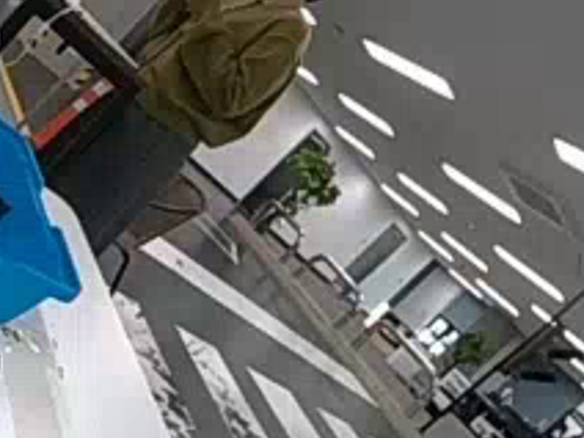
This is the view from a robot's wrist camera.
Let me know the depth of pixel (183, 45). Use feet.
From the lens, pixel (183, 45) is about 4.9 feet away.

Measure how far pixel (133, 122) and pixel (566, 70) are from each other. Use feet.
A string stretched from pixel (133, 122) to pixel (566, 70) would measure 10.6 feet.

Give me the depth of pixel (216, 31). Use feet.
Seen from the camera, pixel (216, 31) lies at a depth of 5.0 feet.

